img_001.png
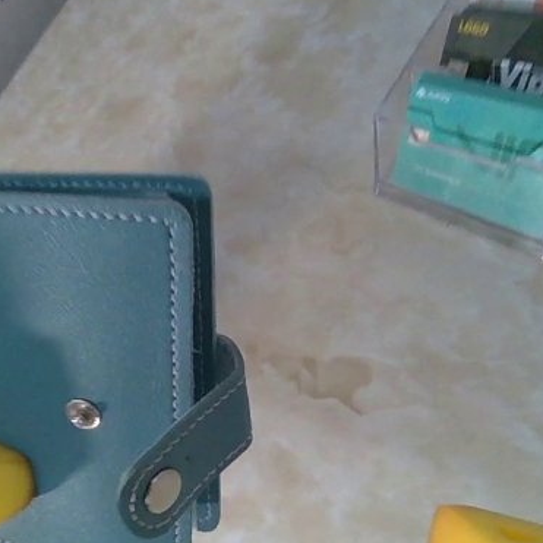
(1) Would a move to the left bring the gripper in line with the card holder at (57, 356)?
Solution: Yes
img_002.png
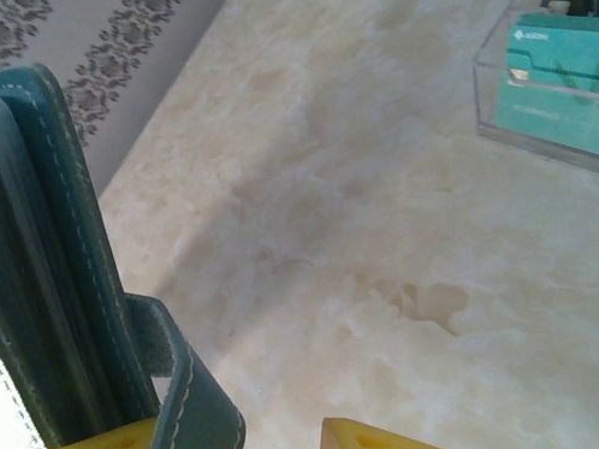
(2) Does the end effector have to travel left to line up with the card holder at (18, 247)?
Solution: Yes
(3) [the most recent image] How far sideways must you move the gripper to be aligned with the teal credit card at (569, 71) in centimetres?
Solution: 16.2 to the right
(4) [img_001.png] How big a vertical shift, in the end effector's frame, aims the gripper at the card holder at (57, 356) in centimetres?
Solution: 0.7 up
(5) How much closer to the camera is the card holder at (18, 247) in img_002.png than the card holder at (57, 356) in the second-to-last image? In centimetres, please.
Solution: 6.5
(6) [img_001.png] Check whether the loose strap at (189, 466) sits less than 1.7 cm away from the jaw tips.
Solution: No
